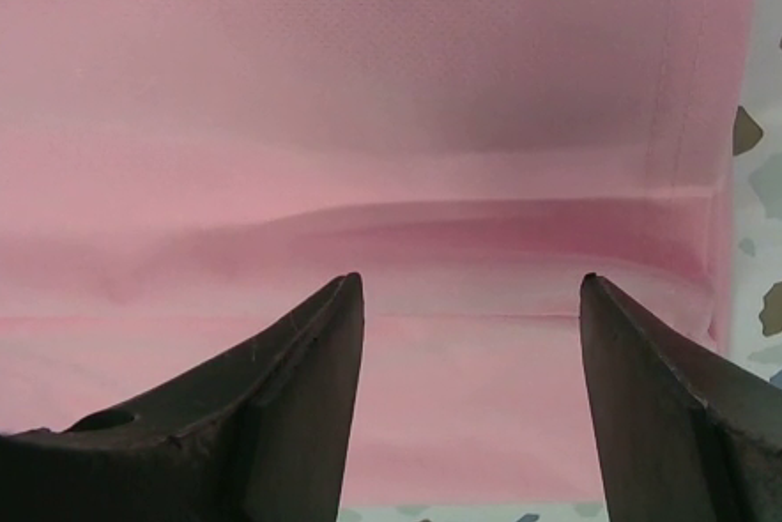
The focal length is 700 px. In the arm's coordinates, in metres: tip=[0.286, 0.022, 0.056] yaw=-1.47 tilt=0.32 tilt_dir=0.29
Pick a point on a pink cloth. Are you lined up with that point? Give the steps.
Pink cloth: at (471, 108)
Where the gripper would land: (481, 183)
Error right in the image ≈ -0.003 m
Error up in the image ≈ 0.023 m
Image right, in the arm's axes = (cos(yaw), sin(yaw)) = (cos(-1.47), sin(-1.47)) = (0.101, -0.995)
Image up, in the arm's axes = (-sin(yaw), cos(yaw)) = (0.995, 0.101)
Move = error right · image right + error up · image up = -0.003 · (0.101, -0.995) + 0.023 · (0.995, 0.101) = (0.023, 0.005) m
New position = tip + move = (0.286, 0.022) + (0.023, 0.005) = (0.309, 0.027) m
Length of the move = √(0.023² + 0.005²) = 0.024 m
Lined up (within 0.02 m)? 0.024 ≥ 0.02, so no
